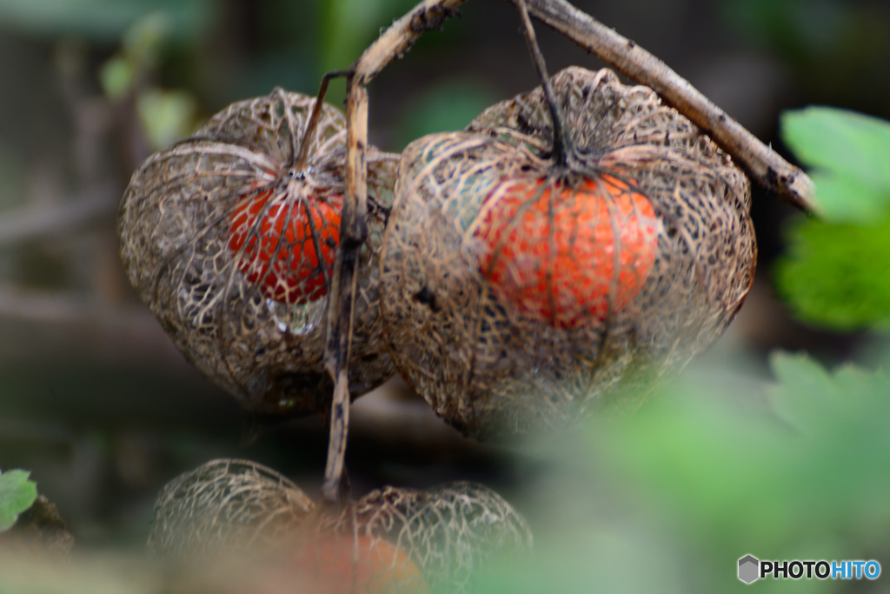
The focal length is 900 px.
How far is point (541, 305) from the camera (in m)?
0.096
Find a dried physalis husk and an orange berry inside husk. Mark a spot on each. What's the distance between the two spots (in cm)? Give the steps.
Dried physalis husk: at (560, 257), depth ≈ 9.5 cm
Orange berry inside husk: at (567, 248), depth ≈ 9.5 cm
Offset in the image plane ≈ 0.1 cm
Depth offset = 9.5 - 9.5 = 0.0 cm
Total distance = sqrt(offset in the image plane^2 + depth offset^2) = sqrt(0.1^2 + 0.0^2) = 0.1 cm
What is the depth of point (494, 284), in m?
0.095
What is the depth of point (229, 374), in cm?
12.1
